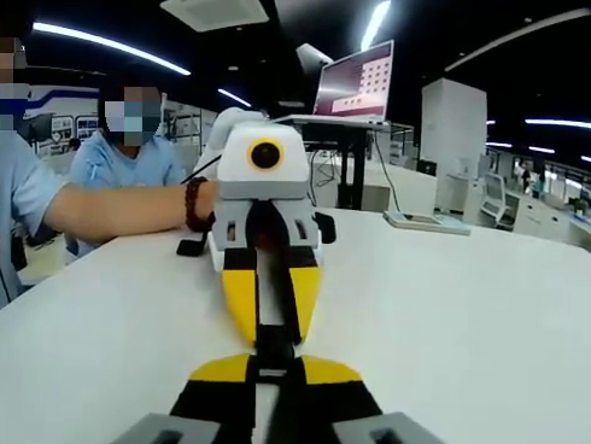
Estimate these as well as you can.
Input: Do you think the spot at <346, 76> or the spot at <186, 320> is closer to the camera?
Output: the spot at <186, 320>
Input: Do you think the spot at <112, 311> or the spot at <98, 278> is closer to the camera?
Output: the spot at <112, 311>
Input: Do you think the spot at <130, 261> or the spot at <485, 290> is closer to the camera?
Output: the spot at <485, 290>
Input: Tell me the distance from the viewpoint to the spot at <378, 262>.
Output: 10.3 inches
